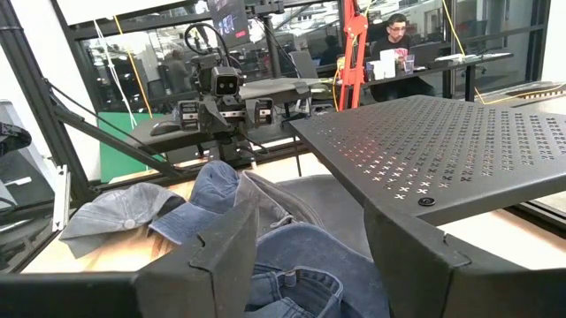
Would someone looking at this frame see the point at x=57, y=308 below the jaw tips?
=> yes
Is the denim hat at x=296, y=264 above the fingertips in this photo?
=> no
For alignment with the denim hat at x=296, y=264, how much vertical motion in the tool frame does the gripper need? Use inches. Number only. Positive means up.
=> -6.6
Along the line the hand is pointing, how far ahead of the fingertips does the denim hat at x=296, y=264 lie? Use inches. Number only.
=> 6.5
